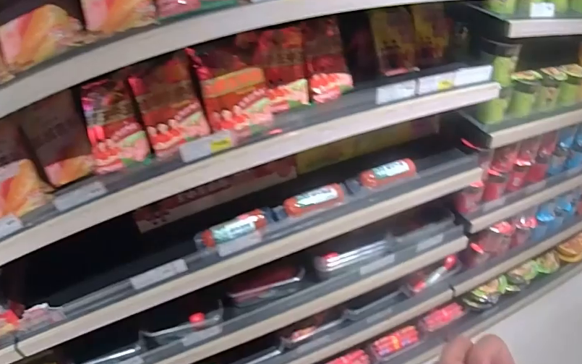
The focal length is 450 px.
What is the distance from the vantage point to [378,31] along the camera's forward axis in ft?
3.01

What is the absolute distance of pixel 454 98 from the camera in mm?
880

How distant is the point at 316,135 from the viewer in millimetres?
781

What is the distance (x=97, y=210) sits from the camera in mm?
686

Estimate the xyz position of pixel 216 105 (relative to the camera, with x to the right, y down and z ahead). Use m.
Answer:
(-0.126, -0.131, 0.748)

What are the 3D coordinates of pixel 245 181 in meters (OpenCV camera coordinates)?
(-0.102, -0.002, 1.001)

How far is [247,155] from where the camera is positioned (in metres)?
0.76

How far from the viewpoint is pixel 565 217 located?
1505 mm

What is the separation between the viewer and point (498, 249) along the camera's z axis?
54.31 inches

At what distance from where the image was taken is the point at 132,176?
0.75m

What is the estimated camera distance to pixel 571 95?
1103 millimetres

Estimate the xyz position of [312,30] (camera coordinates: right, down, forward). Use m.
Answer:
(0.038, -0.295, 0.828)
